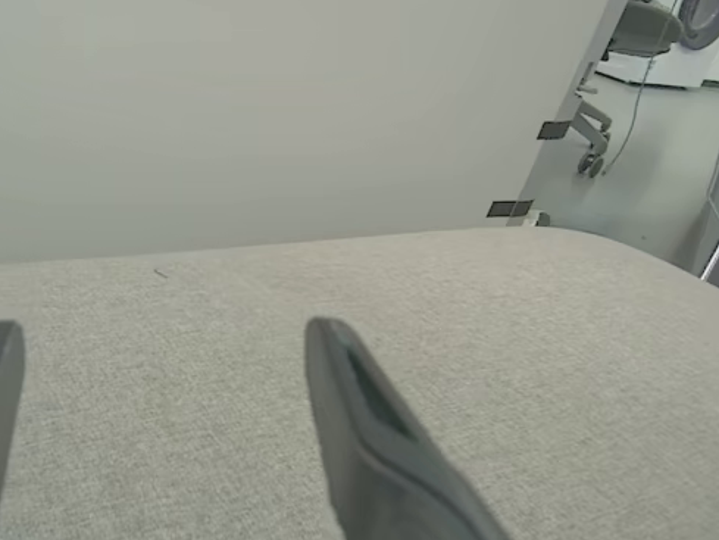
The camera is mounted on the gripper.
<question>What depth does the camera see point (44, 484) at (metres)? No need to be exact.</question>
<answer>0.21 metres</answer>
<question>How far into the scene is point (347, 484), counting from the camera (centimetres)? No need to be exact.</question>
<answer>9 centimetres</answer>
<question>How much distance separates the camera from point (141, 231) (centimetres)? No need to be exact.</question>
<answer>61 centimetres</answer>
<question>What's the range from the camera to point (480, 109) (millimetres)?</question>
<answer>773 millimetres</answer>
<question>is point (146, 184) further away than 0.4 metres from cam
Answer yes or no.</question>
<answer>yes</answer>
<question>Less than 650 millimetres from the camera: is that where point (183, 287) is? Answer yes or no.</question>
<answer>yes</answer>
